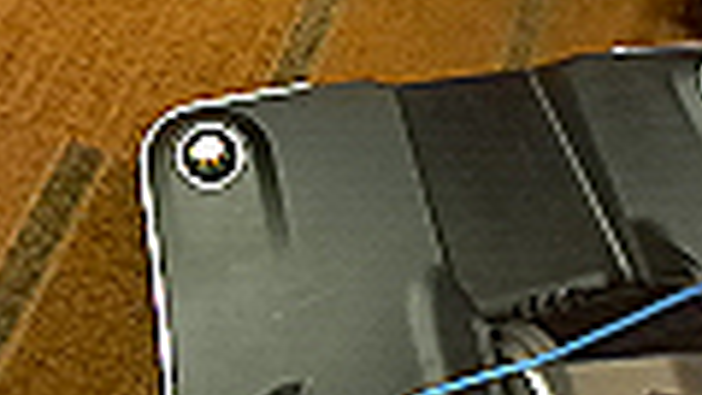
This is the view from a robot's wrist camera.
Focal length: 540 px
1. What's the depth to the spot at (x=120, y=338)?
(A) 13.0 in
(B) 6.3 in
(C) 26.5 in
C
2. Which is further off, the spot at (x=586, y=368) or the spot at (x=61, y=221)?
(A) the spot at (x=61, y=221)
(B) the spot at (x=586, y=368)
A
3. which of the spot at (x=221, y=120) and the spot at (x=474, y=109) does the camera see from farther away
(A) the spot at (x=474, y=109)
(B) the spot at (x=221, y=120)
A
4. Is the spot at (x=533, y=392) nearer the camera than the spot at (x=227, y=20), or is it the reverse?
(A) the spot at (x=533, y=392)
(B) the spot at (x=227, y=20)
A
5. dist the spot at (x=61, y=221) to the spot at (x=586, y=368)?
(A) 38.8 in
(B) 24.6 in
B
